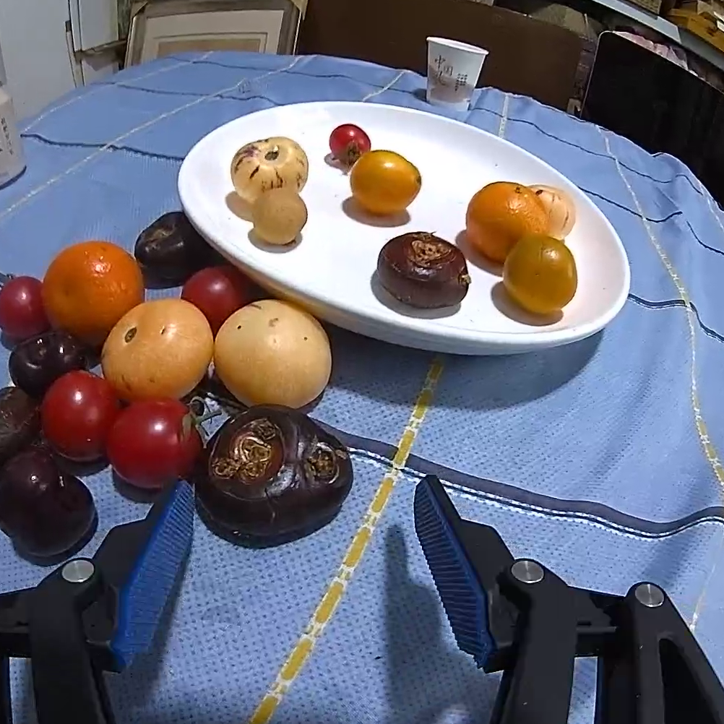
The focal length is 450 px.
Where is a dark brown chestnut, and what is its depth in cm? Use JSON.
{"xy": [272, 477], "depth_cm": 12.4}
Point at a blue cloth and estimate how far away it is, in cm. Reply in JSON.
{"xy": [678, 451], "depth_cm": 15.2}
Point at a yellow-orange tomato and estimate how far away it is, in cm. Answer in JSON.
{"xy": [384, 183], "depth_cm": 22.1}
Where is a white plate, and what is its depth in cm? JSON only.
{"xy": [461, 154], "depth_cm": 29.2}
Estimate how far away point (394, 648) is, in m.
0.110
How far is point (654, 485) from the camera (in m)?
0.142
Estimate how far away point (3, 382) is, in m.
0.165
